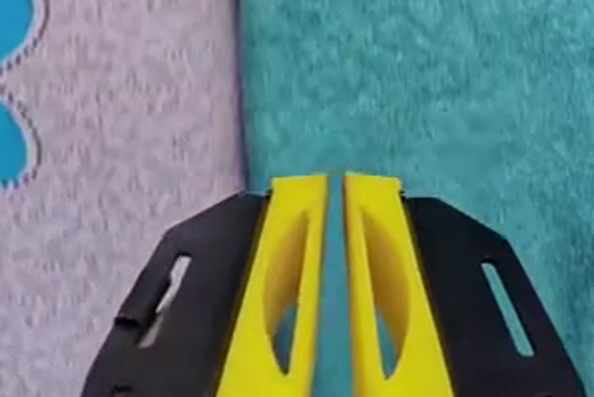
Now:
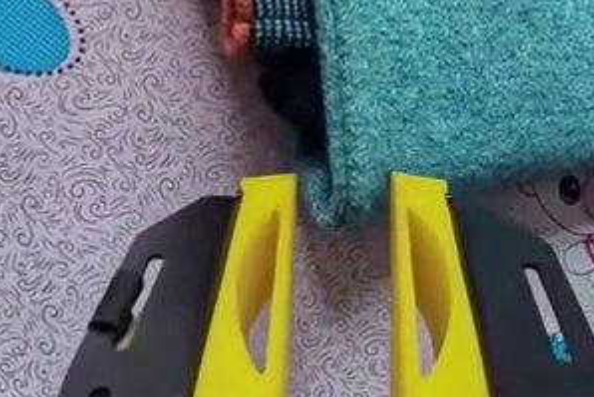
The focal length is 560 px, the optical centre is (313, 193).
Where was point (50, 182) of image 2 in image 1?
[3, 290]
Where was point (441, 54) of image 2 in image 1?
hidden
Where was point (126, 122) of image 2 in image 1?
[80, 238]
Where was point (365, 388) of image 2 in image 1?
out of view
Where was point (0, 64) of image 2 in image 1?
out of view
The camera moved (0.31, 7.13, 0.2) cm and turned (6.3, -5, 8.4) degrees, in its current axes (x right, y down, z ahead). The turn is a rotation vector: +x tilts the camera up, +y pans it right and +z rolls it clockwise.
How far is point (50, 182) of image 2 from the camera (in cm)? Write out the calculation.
Same point in image 1: (3, 290)
Lens distortion: too large to triangulate
Depth ~ 17.6 cm
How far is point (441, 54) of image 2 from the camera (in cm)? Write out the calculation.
Same point in image 1: hidden, so can't triangulate
Depth ~ 18.9 cm
